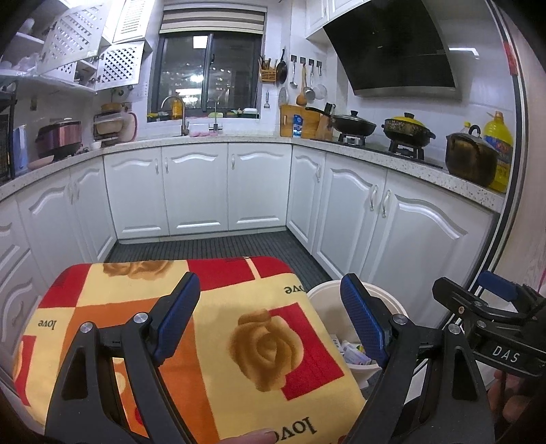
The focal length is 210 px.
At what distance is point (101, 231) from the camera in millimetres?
1063

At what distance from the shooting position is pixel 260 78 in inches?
64.22

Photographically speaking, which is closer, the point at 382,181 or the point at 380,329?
the point at 380,329

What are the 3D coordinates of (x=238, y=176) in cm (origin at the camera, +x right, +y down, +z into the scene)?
(-22.5, -32.4, 143.4)

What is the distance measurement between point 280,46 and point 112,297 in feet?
7.207

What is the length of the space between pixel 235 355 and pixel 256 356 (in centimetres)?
2.9

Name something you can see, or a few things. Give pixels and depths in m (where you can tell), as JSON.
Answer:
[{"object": "oil bottle", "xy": [500, 150]}, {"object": "bin", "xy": [324, 290], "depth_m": 0.491}, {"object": "blanket", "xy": [136, 290], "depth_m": 0.329}]

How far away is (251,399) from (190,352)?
0.356 feet

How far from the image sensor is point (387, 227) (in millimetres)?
709

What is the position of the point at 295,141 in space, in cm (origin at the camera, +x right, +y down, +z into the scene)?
(17.3, -55.2, 134.9)

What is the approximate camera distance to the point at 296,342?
0.888ft

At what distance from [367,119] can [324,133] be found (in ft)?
1.272

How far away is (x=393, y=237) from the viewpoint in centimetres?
68.1

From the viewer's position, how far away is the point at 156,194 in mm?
1299

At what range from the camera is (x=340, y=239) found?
1024 millimetres

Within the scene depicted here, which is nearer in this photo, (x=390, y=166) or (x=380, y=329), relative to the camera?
(x=380, y=329)

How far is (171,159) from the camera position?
1.238m

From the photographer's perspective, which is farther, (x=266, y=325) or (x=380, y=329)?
(x=266, y=325)
